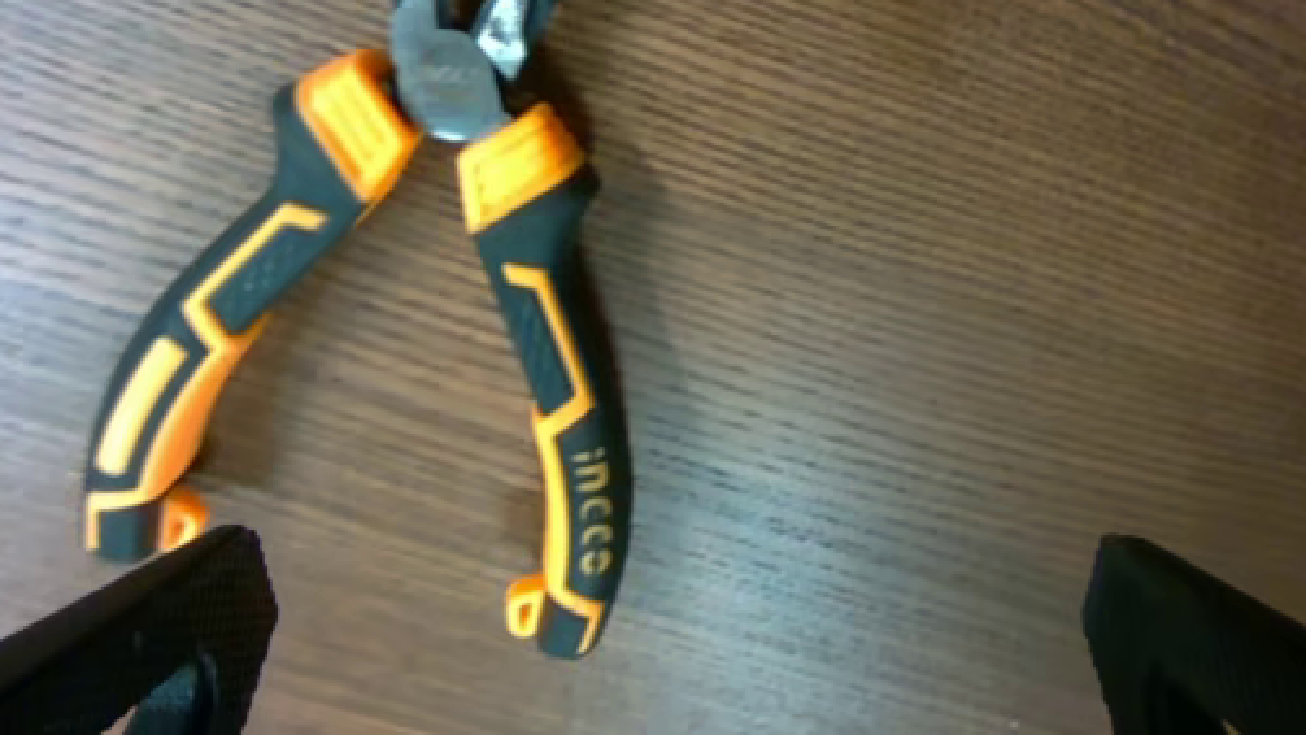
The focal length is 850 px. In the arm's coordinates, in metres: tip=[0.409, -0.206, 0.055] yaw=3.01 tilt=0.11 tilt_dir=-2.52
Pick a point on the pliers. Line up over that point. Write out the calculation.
Pliers: pixel (357, 112)
Going straight down, the gripper lands at: (654, 332)
Gap right in the image: about -0.043 m
Gap up in the image: about 0.044 m
Image right, in the arm's axes = (cos(yaw), sin(yaw)) = (cos(3.01), sin(3.01)) = (-0.991, 0.131)
Image up, in the arm's axes = (-sin(yaw), cos(yaw)) = (-0.131, -0.991)
Move = gap right * image right + gap up * image up = -0.043 * (-0.991, 0.131) + 0.044 * (-0.131, -0.991) = (0.037, -0.049) m
Target = tip + move = (0.409, -0.206) + (0.037, -0.049) = (0.446, -0.255) m
Distance to move = sqrt(0.037^2 + (-0.049)^2) = 0.061 m
Lined up already (within 0.02 m)? 0.061 >= 0.02, so no
